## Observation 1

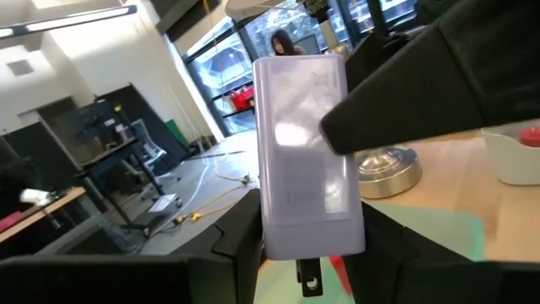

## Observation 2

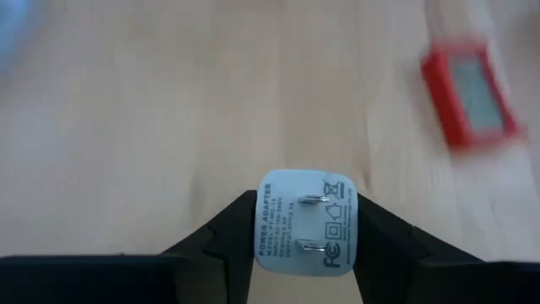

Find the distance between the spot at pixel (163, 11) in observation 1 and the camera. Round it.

4.2 meters.

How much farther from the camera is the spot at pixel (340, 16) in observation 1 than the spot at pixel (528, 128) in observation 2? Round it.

3.0 meters.

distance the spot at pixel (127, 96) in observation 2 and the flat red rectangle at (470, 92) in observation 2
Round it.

0.2 meters.

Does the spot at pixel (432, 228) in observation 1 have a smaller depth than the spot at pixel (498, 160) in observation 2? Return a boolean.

False

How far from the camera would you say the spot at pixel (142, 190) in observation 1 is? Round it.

4.1 meters.

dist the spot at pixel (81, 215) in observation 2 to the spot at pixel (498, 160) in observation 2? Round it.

0.2 meters.

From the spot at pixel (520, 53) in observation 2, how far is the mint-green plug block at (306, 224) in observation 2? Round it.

0.2 meters.

